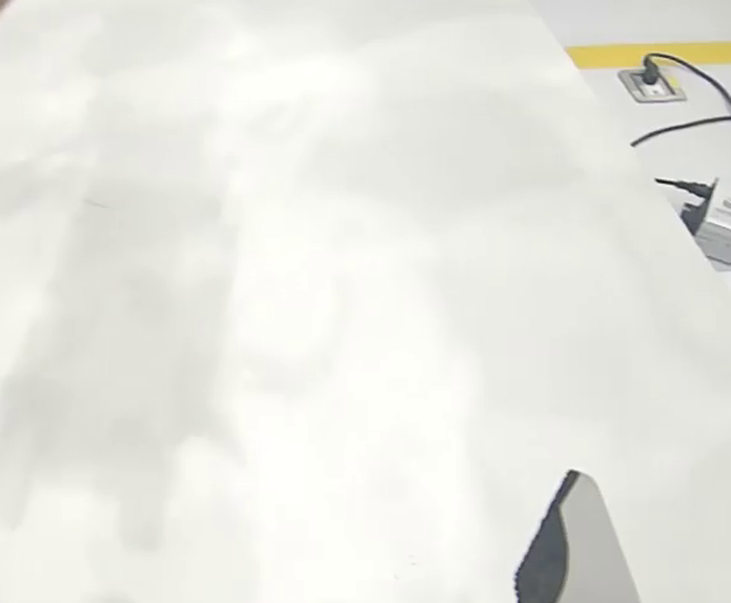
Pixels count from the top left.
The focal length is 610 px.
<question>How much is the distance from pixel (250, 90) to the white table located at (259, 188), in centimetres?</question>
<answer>about 9.6 cm</answer>
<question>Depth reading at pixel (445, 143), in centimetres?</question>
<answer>about 38.6 cm</answer>
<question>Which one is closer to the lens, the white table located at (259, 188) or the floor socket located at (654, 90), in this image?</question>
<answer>the white table</answer>
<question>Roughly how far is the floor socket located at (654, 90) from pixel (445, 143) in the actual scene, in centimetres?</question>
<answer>about 144.9 cm</answer>
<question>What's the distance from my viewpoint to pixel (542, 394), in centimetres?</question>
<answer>about 26.6 cm</answer>
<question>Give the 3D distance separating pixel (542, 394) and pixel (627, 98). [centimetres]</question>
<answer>about 152.4 cm</answer>
